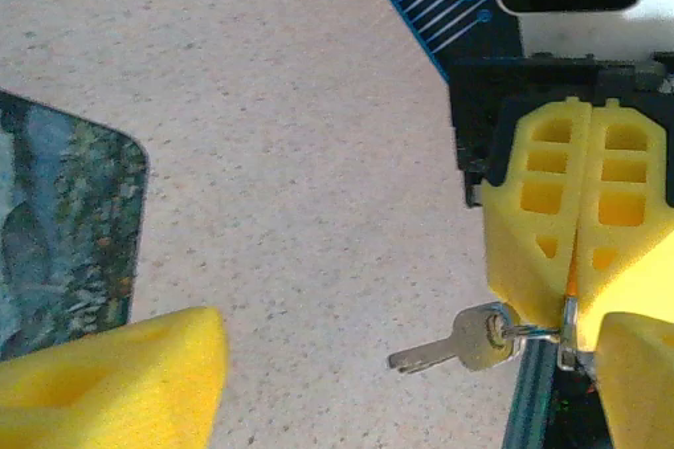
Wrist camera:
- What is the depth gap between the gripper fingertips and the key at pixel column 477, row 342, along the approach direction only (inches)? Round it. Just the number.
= 1
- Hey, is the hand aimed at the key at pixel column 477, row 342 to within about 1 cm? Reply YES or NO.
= NO
